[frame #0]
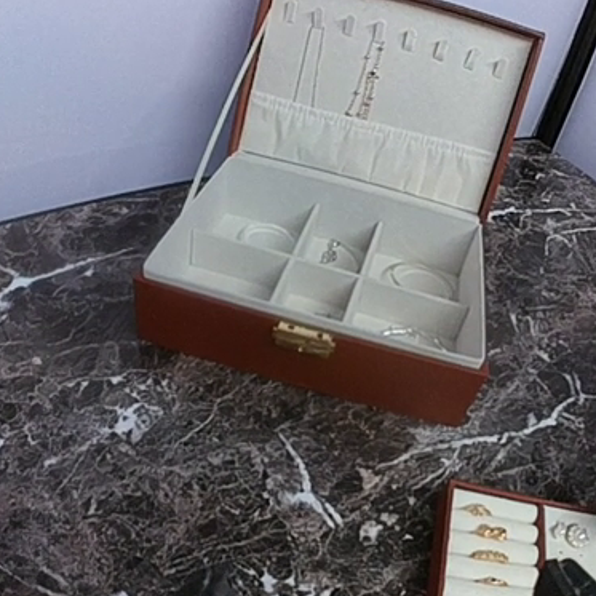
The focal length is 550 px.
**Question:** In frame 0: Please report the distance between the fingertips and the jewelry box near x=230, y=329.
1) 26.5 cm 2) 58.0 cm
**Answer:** 1

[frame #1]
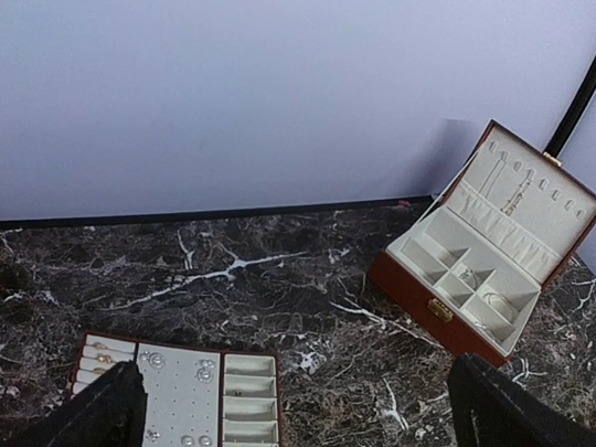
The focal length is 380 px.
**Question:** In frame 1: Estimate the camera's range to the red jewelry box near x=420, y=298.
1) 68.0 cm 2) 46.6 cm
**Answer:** 2

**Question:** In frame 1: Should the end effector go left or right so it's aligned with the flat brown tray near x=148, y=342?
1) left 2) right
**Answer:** 1

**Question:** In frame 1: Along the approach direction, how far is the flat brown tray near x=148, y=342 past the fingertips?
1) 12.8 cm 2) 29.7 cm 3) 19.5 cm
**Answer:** 3

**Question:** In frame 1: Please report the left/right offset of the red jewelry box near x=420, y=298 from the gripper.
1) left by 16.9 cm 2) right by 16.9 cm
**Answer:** 2

